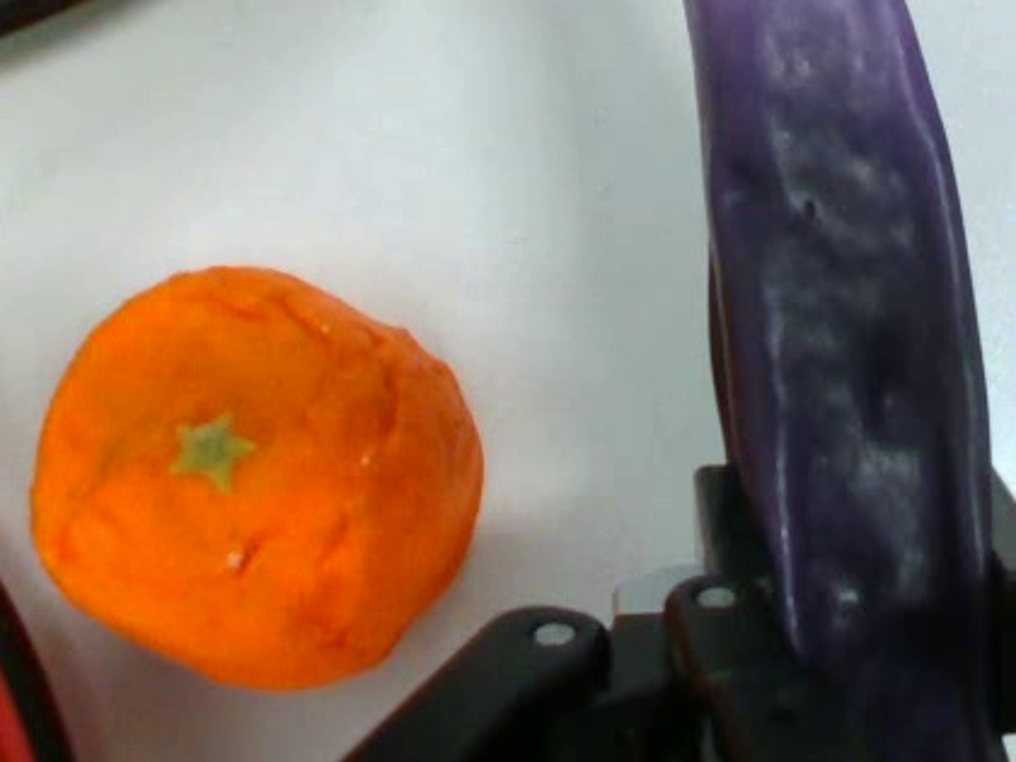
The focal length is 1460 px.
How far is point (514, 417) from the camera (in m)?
0.239
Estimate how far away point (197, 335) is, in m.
0.193
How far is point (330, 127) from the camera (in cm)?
24.3
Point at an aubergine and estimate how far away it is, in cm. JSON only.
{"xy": [833, 354], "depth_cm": 16.1}
